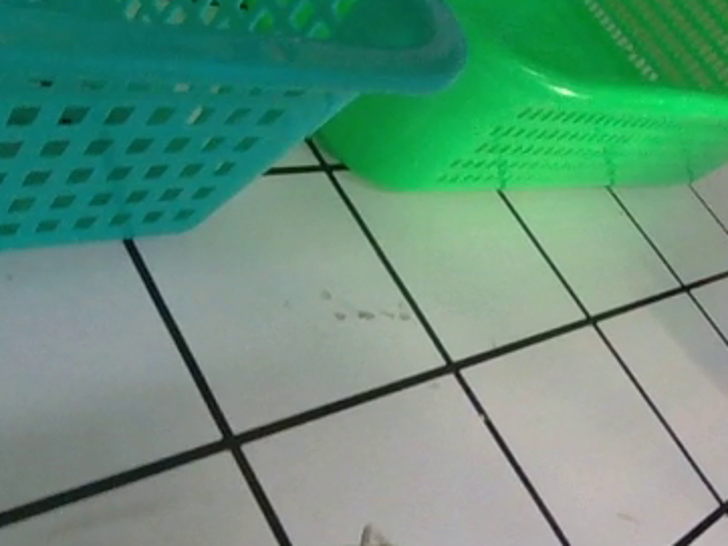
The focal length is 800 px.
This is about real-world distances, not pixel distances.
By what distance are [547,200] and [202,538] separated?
0.887 feet

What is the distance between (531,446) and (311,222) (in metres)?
0.119

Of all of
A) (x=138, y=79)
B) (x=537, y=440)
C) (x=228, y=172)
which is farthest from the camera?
(x=537, y=440)

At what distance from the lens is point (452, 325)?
0.313 metres

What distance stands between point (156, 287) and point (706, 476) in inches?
9.69

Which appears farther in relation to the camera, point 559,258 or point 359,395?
point 559,258

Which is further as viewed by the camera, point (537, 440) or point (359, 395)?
point (537, 440)

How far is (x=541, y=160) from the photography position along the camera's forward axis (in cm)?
36.0

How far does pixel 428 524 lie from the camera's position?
9.75 inches

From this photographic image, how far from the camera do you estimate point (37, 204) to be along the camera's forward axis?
20.5 centimetres

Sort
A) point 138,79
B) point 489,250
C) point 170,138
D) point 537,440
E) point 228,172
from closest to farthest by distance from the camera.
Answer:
point 138,79 → point 170,138 → point 228,172 → point 537,440 → point 489,250

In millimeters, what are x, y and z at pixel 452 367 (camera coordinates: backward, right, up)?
(-298, 34, -36)

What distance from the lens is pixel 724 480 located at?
13.51 inches

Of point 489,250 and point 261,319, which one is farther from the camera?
point 489,250

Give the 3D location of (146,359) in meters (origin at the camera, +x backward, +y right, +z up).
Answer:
(-0.234, -0.063, -0.025)

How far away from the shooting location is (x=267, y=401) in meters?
0.246

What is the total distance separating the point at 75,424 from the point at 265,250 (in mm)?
98

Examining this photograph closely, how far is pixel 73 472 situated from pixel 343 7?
0.491ft

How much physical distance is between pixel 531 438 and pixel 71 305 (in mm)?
169

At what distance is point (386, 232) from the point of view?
32.8 cm

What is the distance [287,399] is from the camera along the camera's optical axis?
25.1 centimetres

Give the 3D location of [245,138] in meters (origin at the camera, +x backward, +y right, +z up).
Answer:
(-0.214, -0.031, 0.035)

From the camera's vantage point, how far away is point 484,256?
0.354 metres
